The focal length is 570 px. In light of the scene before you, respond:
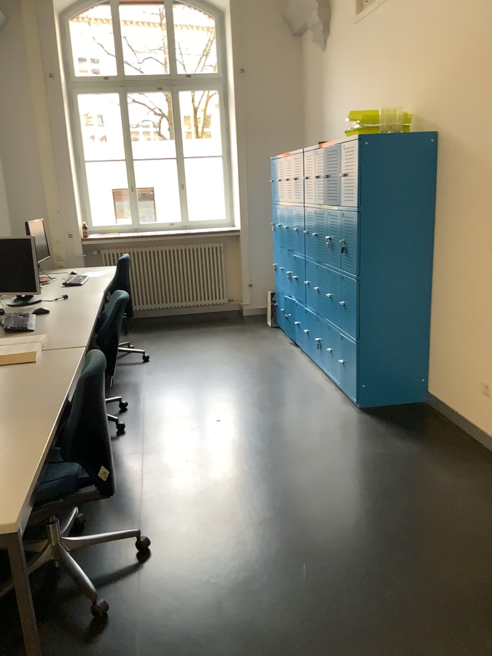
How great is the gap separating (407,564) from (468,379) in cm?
141

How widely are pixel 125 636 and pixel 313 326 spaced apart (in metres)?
2.92

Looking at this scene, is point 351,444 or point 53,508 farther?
point 351,444

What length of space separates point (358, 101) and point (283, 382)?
2338mm

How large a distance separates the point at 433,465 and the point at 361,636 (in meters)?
1.29

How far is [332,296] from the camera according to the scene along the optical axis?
13.3ft

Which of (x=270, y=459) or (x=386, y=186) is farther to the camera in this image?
(x=386, y=186)

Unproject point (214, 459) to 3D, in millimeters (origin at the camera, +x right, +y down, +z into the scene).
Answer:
(-176, 736, 3181)

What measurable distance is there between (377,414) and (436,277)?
3.13ft

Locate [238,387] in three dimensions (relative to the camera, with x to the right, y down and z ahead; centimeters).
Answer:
(-6, 45, 430)

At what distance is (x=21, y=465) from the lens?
5.51ft

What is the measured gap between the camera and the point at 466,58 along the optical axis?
3.02 metres

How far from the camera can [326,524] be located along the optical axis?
2.54 m

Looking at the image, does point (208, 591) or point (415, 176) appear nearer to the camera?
point (208, 591)

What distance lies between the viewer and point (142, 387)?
4360 mm

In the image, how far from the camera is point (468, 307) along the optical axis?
325 cm

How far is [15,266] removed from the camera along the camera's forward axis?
4106 mm

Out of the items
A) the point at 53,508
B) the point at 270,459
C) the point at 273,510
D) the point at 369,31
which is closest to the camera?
the point at 53,508

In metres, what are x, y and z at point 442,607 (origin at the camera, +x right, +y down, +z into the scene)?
(0.69, 0.99, 2.02)

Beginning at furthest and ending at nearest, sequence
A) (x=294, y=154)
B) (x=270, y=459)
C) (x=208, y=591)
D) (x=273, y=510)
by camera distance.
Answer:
1. (x=294, y=154)
2. (x=270, y=459)
3. (x=273, y=510)
4. (x=208, y=591)

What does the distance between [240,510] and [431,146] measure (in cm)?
242

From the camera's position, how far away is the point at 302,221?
4481 millimetres

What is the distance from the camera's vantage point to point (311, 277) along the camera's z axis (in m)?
4.46
